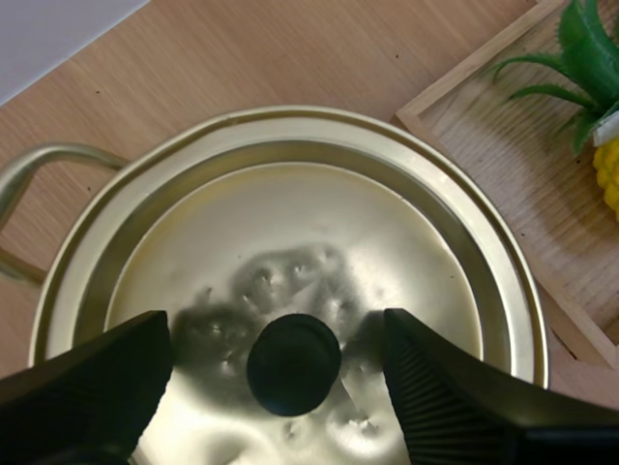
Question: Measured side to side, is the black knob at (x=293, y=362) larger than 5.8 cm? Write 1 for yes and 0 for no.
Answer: 0

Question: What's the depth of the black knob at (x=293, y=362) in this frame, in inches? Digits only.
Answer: 3.9

